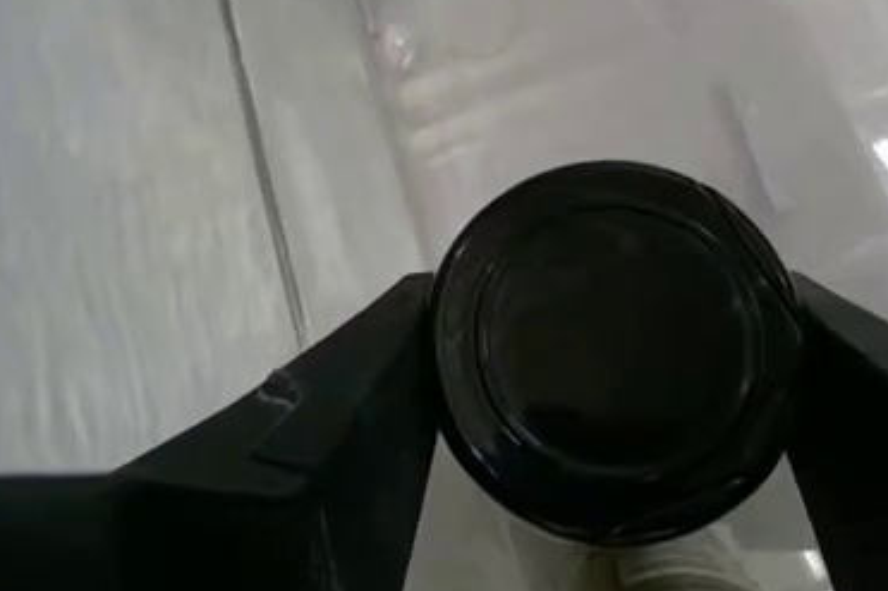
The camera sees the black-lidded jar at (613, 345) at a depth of 90 millimeters.
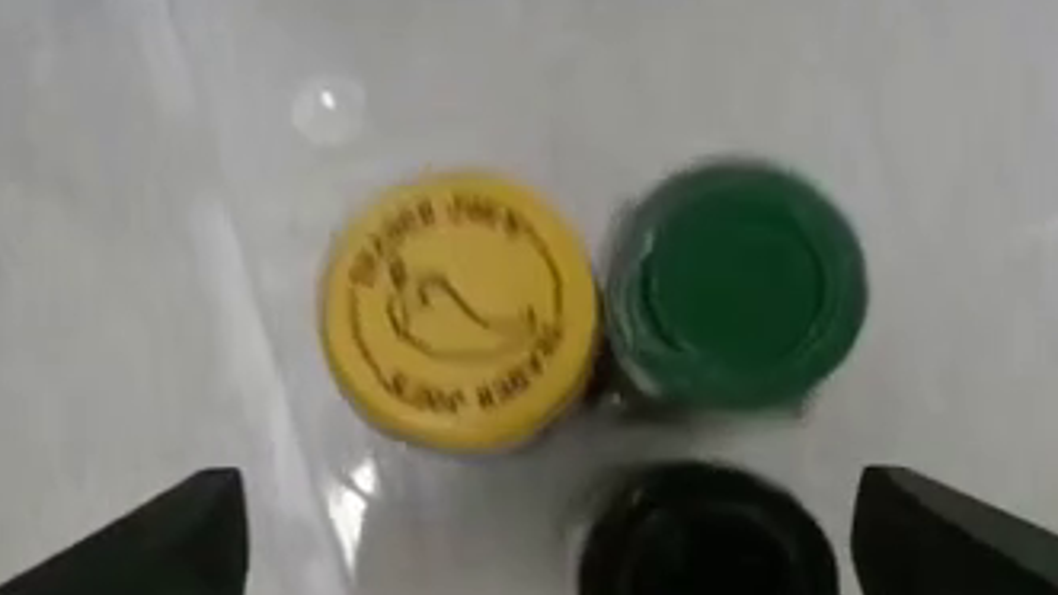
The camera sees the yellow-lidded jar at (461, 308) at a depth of 182 millimeters.
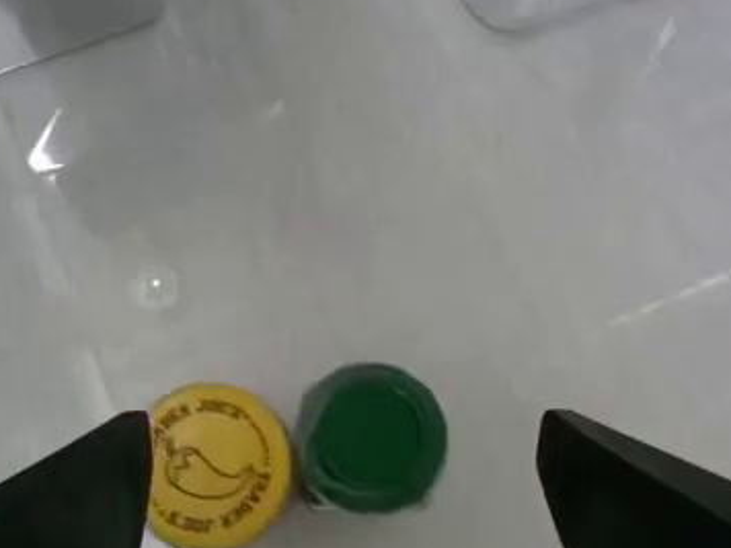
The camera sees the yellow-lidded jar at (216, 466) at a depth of 194 millimeters.
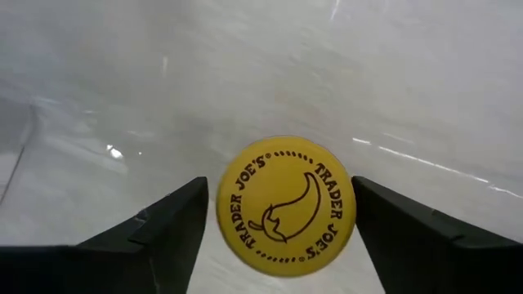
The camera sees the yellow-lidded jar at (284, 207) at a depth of 92 millimeters.
